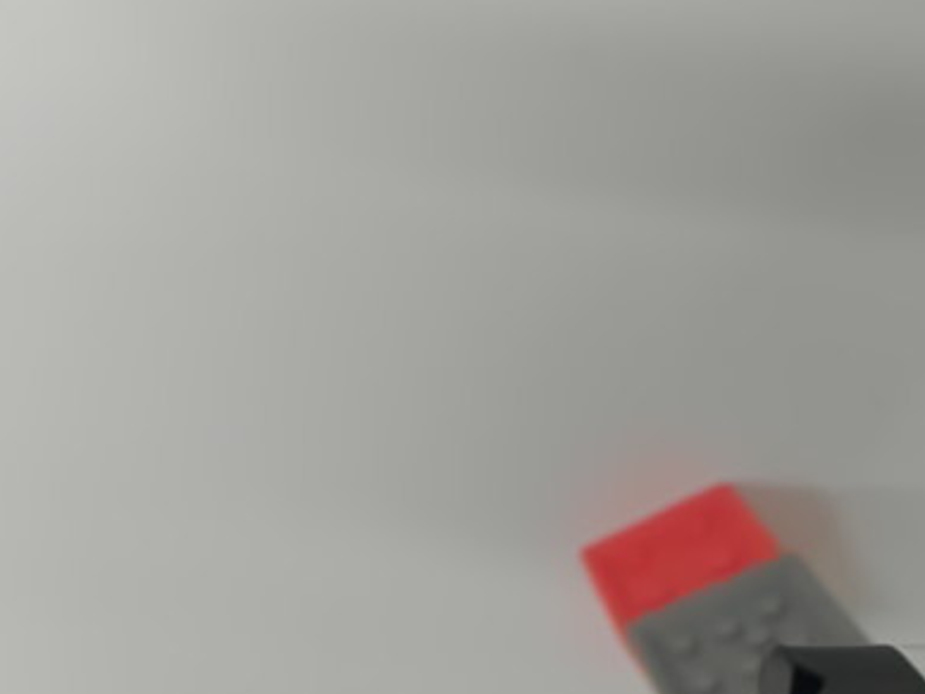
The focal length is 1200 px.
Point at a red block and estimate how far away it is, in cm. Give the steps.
Location: (694, 544)
Edges: (596, 589), (754, 517)
Apparent size = √((754 − 596)² + (589 − 517)²) = 174 px
Real size ≈ 5.4 cm
Distance from the camera = focal length × real size / apparent size = 1200 × 5.4 / 174 = 37.2 cm
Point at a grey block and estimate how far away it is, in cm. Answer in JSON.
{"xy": [704, 647], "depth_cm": 33.5}
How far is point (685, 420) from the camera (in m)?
0.397
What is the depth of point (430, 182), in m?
0.371
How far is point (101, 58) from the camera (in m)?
0.359
